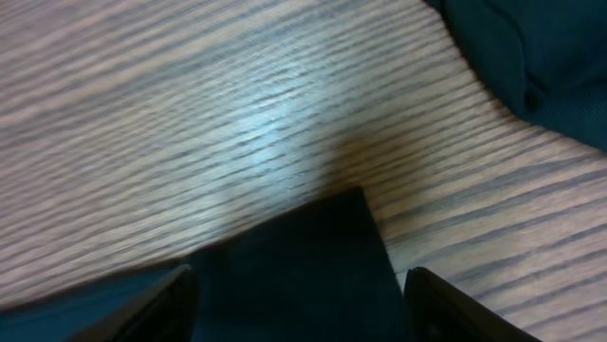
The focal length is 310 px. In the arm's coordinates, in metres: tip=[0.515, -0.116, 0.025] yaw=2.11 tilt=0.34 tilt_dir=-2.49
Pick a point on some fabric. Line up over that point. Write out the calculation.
Fabric: pixel (532, 42)
Where the gripper would land: (303, 250)
Gap right in the picture ~ 0.078 m
Gap up in the picture ~ 0.077 m
Picture right, in the arm's axes = (cos(yaw), sin(yaw)) = (cos(2.11), sin(2.11)) = (-0.513, 0.858)
Picture up, in the arm's axes = (-sin(yaw), cos(yaw)) = (-0.858, -0.513)
Move = gap right * picture right + gap up * picture up = 0.078 * (-0.513, 0.858) + 0.077 * (-0.858, -0.513) = (-0.106, 0.027) m
Goal = tip + move = (0.515, -0.116) + (-0.106, 0.027) = (0.409, -0.089) m
Length of the move = sqrt((-0.106)**2 + 0.027**2) = 0.109 m
Lined up to begin with (within 0.02 m)? 0.109 >= 0.02, so no
